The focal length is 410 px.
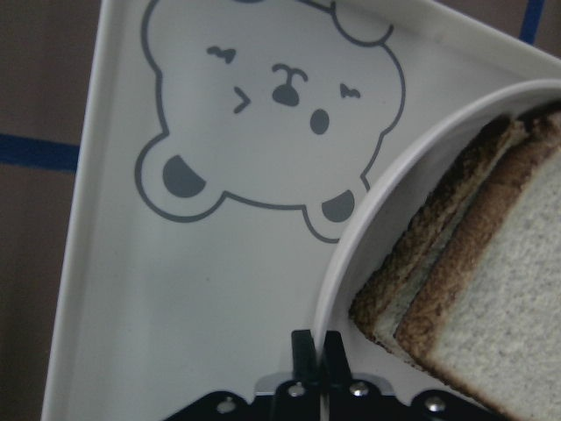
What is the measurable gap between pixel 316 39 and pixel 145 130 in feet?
0.26

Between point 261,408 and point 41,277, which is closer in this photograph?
point 261,408

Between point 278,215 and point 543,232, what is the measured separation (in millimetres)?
111

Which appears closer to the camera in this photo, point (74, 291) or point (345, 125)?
point (74, 291)

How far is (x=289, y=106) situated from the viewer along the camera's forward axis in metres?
0.17

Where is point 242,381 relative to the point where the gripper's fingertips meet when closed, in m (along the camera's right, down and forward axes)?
(-0.031, 0.018, 0.022)

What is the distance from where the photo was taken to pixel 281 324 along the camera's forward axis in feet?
0.61

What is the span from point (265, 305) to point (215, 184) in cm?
5.8

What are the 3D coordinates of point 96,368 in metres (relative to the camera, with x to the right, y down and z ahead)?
(-0.072, 0.061, 0.158)

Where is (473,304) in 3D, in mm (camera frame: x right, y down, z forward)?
(78, 38, 167)

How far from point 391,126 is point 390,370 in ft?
0.41

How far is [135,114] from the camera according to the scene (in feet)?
0.49

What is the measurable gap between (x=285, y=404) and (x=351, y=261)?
8.4cm

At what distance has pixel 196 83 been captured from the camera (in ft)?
0.51

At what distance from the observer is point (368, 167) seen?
0.620ft

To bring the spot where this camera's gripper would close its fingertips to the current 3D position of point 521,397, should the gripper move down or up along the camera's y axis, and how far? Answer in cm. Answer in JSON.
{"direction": "down", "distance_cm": 1.9}

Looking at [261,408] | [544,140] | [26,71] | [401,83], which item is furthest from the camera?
[401,83]

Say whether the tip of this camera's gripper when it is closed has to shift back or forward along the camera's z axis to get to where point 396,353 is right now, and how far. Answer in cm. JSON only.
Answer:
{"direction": "forward", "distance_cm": 2.0}

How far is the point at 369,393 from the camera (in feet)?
0.36

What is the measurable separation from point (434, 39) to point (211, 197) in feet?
0.42

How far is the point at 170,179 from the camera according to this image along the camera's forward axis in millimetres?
158

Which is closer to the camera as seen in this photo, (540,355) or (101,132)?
(101,132)

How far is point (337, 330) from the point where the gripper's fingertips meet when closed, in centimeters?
2.7

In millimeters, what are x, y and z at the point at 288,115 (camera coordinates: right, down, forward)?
(2, -41, 171)

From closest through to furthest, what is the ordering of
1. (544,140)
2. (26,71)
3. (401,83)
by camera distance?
(26,71) → (544,140) → (401,83)

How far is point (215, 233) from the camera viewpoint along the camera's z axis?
0.17 metres

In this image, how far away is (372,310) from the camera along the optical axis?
17.8cm
